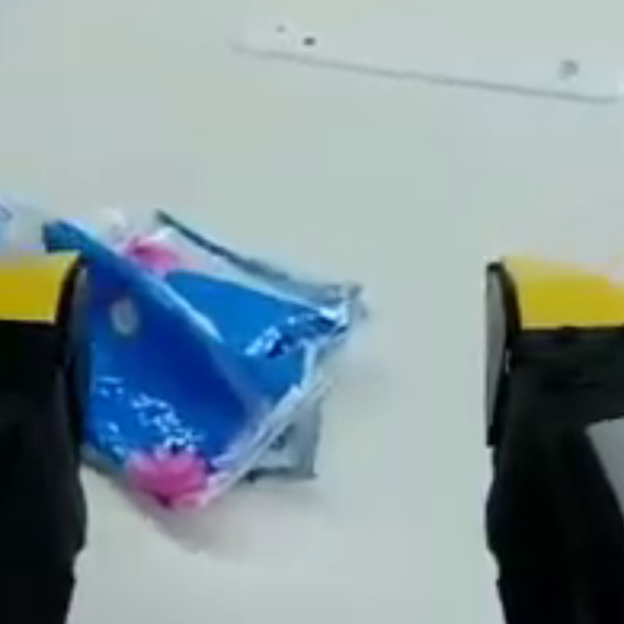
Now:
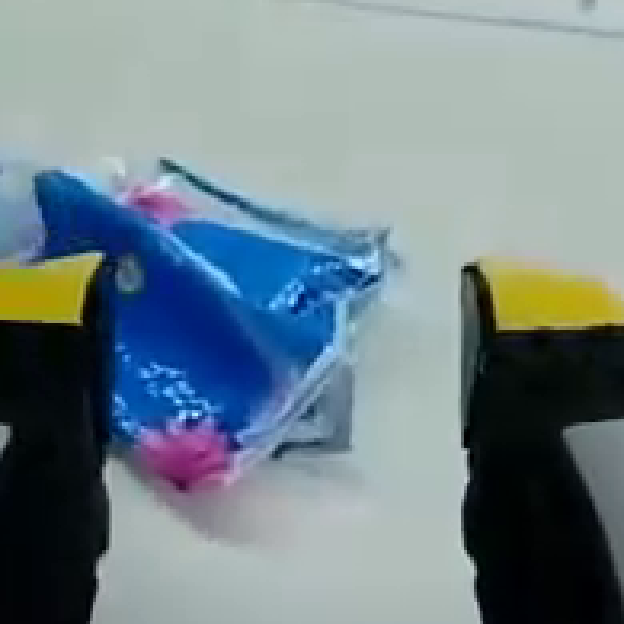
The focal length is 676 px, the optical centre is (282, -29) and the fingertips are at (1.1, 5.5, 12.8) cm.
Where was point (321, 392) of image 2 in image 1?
[290, 424]
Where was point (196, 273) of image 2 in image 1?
[184, 319]
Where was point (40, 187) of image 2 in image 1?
[47, 235]
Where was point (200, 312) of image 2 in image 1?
[185, 353]
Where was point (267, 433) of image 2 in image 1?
[240, 459]
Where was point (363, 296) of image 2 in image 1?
[332, 343]
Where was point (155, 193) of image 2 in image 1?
[151, 244]
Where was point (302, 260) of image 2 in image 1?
[280, 310]
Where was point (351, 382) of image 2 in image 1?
[318, 419]
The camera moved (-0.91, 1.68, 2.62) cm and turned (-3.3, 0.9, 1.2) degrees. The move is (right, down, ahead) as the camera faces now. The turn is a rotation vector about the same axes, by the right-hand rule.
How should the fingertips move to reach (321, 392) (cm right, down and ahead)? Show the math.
In image 1: (290, 424)
Lens distortion: large, but it mostly cancels out here
Corrected for the turn = (290, 424) rotated by (3.3, -0.9, -1.2) degrees = (288, 369)
Parallax in x = 288 - 321 = -33 px
Pixels from centre = 288 - 282 = 6 px
Depth = (focal length × move right - pixels from centre × move ahead) / parallax = (676 × (-0.91) - 6 × 2.62) / (-33) = (-615.16 - 15.72) / (-33) = -630.88 / (-33) = 19.1 cm
Right of the camera ≈ 1.3 cm
Down from the camera ≈ 13.8 cm
Offset = (right, down, depth) - fingertips = (1.3, 13.8, 19.1) - (1.1, 5.5, 12.8) = (0.2, 8.3, 6.3) cm
If I closed now, would that point be between the fingertips? no
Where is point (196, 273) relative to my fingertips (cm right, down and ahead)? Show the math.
In image 1: (184, 319)
Lens distortion: too large to triangulate
Estimated depth ≈ 20.1 cm
Right of the camera ≈ -2.8 cm
Down from the camera ≈ 9.7 cm
Offset = (right, down, depth) - fingertips = (-2.8, 9.7, 20.1) - (1.1, 5.5, 12.8) = (-3.9, 4.2, 7.3) cm
If I closed now, would that point be between the fingertips? no
